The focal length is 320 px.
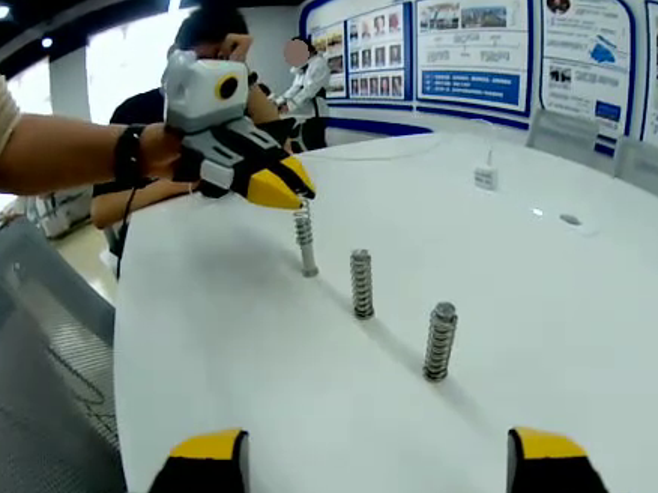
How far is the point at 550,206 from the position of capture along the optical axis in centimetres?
43.5

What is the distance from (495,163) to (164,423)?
80.3 cm

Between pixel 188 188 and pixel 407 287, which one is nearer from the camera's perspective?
pixel 407 287

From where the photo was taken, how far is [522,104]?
1.800m

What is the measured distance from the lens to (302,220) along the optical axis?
0.947ft

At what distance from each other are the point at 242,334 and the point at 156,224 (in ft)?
1.279

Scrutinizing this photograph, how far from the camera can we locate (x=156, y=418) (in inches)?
6.98

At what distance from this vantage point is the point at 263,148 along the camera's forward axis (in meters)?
0.292

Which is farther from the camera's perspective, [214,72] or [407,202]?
[407,202]

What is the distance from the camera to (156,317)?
0.282 metres

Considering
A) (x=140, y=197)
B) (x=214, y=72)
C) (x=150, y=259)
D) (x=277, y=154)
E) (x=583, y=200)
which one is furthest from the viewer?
(x=140, y=197)

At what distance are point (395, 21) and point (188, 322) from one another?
3326 millimetres

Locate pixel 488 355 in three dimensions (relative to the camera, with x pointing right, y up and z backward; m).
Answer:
(0.113, -0.077, -0.196)

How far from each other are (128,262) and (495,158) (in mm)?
837

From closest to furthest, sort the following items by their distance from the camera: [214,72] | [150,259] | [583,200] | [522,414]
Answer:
[522,414] → [214,72] → [150,259] → [583,200]

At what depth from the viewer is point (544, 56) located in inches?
58.33

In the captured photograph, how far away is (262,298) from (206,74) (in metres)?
0.212

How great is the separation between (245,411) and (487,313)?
203mm

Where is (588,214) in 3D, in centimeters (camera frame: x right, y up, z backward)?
(43.4, 7.1, -40.7)

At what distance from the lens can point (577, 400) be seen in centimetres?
14.3

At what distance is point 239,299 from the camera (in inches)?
11.51

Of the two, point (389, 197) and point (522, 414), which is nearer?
point (522, 414)

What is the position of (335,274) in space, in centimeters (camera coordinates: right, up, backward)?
(0.7, -2.7, -31.3)
